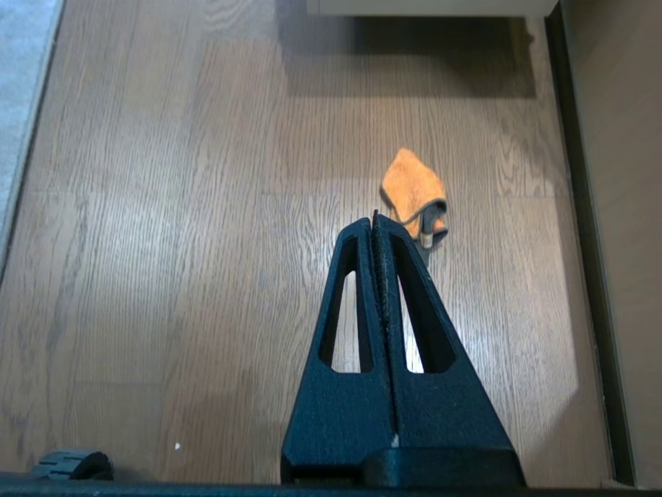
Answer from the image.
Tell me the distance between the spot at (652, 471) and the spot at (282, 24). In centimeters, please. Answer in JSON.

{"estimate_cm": 88.6}

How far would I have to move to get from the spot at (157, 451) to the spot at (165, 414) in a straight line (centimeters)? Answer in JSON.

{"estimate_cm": 5.0}

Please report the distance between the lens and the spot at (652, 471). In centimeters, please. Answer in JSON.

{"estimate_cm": 51.9}

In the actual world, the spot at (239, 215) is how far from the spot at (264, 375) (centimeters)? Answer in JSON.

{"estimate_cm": 25.4}

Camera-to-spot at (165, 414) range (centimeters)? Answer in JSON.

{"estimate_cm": 63.5}

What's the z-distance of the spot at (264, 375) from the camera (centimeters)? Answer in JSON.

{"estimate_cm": 64.7}

